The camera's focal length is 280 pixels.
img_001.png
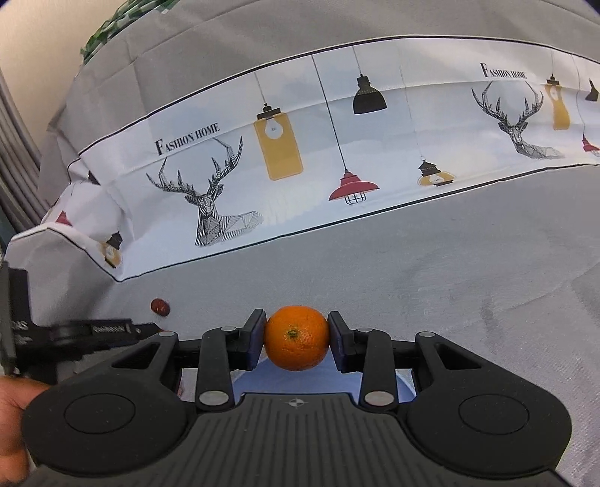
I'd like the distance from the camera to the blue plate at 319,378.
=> 9.6 in
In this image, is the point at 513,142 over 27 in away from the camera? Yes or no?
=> no
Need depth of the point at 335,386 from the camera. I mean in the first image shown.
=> 9.3 in
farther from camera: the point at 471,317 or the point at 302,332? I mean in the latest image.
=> the point at 471,317
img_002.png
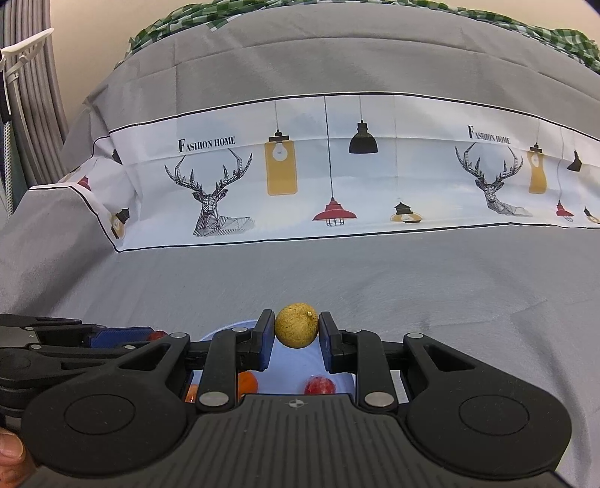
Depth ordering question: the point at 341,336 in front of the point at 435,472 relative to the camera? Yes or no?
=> no
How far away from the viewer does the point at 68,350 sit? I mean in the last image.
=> 4.3 in
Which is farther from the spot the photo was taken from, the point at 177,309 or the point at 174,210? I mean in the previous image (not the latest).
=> the point at 174,210
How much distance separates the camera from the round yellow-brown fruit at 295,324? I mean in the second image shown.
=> 5.1 in
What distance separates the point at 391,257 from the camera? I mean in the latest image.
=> 16.6 in
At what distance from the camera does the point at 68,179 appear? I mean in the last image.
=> 17.3 in
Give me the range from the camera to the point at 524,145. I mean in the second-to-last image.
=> 15.1 in
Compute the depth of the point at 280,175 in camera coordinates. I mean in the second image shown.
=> 21.9 in
